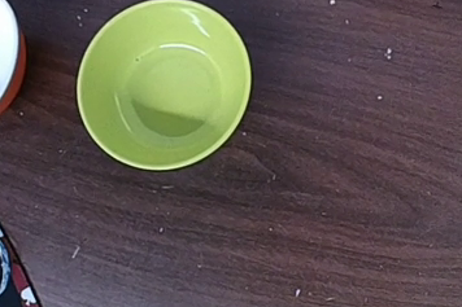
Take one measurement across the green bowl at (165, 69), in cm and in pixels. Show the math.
True size: about 11.3 cm
Edges: (100, 147), (226, 21)
Size in the image = sqrt((226 - 100)^2 + (147 - 21)^2) = 178 px
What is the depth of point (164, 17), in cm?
29.4
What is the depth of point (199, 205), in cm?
30.8
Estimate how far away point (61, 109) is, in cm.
33.5
